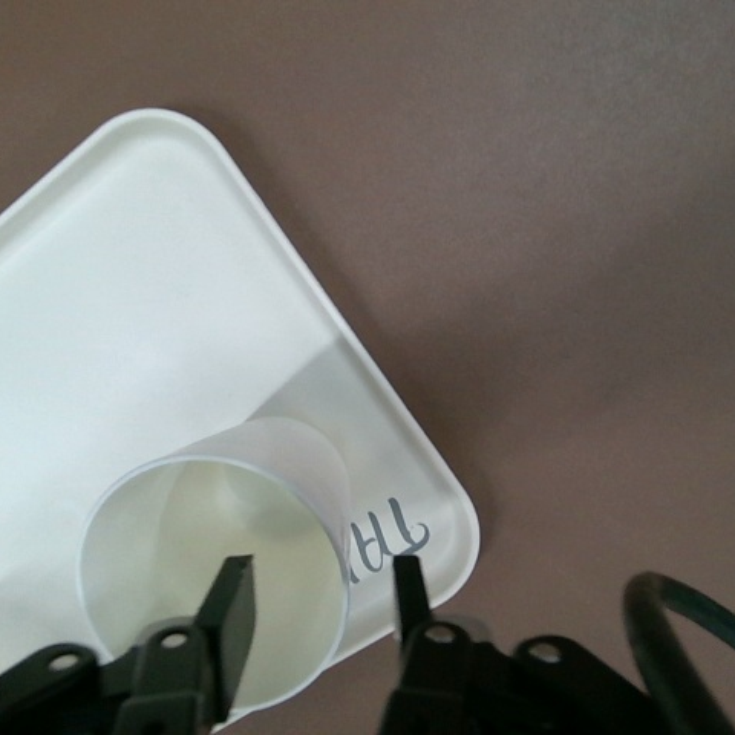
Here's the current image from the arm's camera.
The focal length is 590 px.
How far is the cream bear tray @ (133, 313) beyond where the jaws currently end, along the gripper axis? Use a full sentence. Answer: The cream bear tray @ (133, 313) lies ahead of the gripper tips, along the gripper axis, by 8.2 centimeters.
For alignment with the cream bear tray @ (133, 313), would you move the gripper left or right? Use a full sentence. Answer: Relative to the end effector, the cream bear tray @ (133, 313) falls on the left.
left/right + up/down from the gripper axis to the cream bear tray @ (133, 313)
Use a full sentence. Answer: To center the cream bear tray @ (133, 313) on the tool axis, the gripper moves 7.9 centimeters to the left and 7.4 centimeters up.
